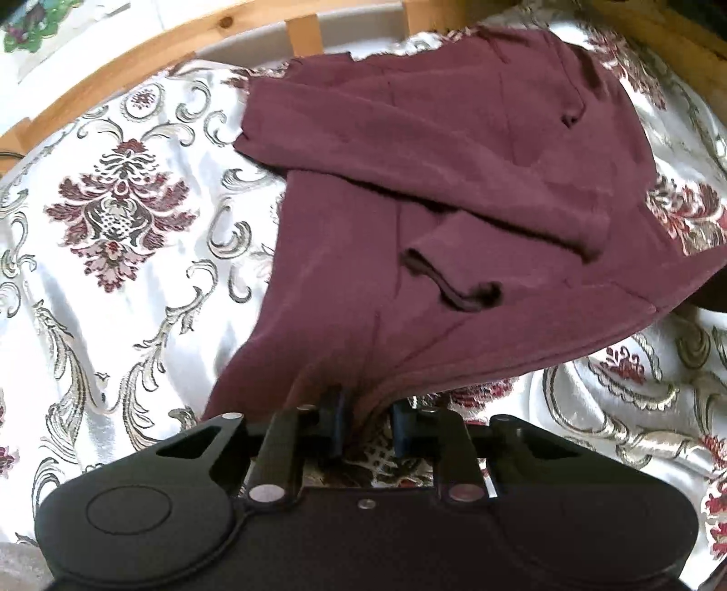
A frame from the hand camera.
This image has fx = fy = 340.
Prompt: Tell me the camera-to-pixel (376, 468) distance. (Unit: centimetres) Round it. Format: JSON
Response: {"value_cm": 16}

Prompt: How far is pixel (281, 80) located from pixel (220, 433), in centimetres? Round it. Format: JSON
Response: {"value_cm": 39}

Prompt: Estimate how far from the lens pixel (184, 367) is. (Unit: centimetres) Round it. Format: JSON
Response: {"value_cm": 21}

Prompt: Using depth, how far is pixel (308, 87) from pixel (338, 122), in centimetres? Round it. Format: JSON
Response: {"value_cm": 7}

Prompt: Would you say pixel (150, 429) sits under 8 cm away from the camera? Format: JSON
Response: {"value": false}

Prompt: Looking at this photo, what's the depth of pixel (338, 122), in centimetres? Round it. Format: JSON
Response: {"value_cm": 30}

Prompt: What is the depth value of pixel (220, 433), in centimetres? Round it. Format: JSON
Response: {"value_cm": 8}

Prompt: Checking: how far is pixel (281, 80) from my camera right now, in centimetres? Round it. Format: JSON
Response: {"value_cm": 32}

